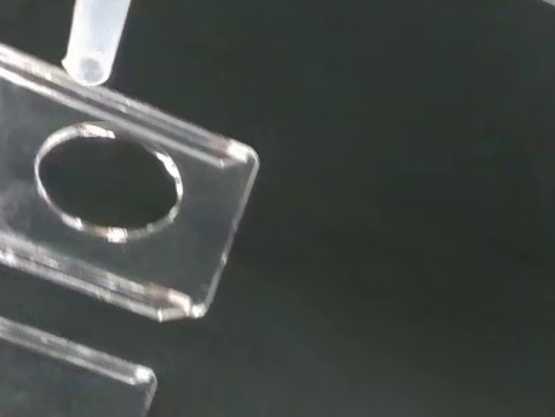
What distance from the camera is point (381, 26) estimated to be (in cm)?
71.8

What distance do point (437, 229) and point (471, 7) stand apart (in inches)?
10.94

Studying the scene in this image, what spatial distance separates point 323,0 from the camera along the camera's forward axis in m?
0.714

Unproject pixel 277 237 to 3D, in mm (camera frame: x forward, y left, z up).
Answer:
(537, 0, -18)

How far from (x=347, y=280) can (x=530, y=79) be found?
1.012 feet

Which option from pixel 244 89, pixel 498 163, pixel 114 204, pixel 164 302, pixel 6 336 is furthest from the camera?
pixel 498 163

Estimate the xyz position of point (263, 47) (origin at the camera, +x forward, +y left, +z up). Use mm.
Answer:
(651, 10, 118)

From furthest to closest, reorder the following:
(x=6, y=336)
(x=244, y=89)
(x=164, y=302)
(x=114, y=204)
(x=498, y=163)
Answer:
(x=498, y=163) → (x=244, y=89) → (x=114, y=204) → (x=6, y=336) → (x=164, y=302)

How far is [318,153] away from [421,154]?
0.084 m

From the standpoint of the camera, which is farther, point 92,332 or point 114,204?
point 114,204

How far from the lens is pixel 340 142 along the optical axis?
613 mm

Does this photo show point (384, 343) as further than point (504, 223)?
No

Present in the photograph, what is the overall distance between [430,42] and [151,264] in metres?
0.514

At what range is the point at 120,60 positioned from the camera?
591mm

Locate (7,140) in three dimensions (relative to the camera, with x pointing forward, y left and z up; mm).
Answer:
(277, 84, 21)

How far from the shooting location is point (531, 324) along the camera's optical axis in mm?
561

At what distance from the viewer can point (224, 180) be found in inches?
11.43

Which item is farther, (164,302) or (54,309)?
(54,309)

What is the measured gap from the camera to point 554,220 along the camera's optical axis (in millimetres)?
635

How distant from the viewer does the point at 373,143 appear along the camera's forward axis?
24.53 inches

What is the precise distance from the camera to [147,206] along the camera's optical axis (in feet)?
1.704

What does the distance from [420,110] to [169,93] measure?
19.6cm

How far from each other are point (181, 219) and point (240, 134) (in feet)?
1.026
